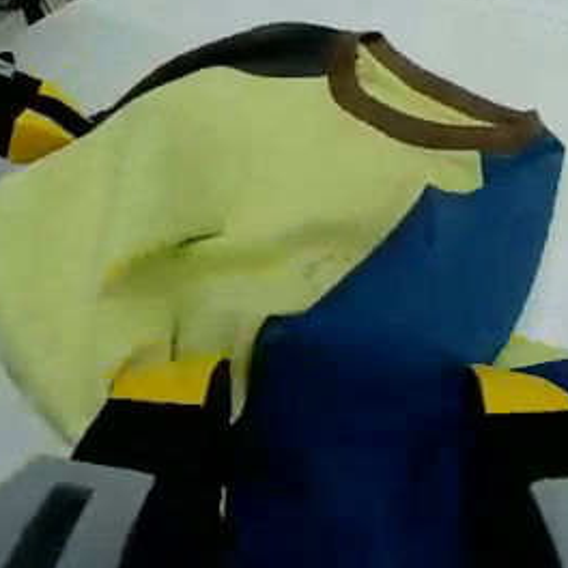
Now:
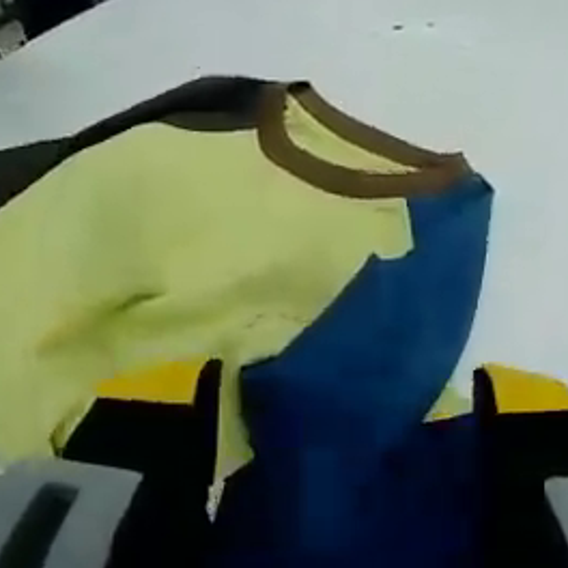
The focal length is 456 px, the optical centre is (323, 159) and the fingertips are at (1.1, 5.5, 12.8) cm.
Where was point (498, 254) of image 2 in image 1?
[562, 218]
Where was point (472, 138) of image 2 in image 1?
[538, 101]
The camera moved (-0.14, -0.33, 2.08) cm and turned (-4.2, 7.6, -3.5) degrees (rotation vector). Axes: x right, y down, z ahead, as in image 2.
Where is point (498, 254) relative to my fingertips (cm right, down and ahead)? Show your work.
Match in image 1: (562, 218)
Lens distortion: too large to triangulate
Depth by eye ≈ 17.1 cm
Right of the camera ≈ 7.0 cm
Down from the camera ≈ 3.8 cm
From the fingertips = (right, down, depth) - fingertips = (7.0, 3.8, 17.1) - (1.1, 5.5, 12.8) = (5.9, -1.7, 4.3) cm
Between the fingers? no
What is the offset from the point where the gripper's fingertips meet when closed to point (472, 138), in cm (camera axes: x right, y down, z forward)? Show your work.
Match in image 1: (538, 101)
Lens distortion: too large to triangulate
Depth by eye ≈ 21.8 cm
Right of the camera ≈ 7.4 cm
Down from the camera ≈ -1.0 cm
From the fingertips = (right, down, depth) - fingertips = (7.4, -1.0, 21.8) - (1.1, 5.5, 12.8) = (6.3, -6.5, 9.0) cm
Between the fingers? no
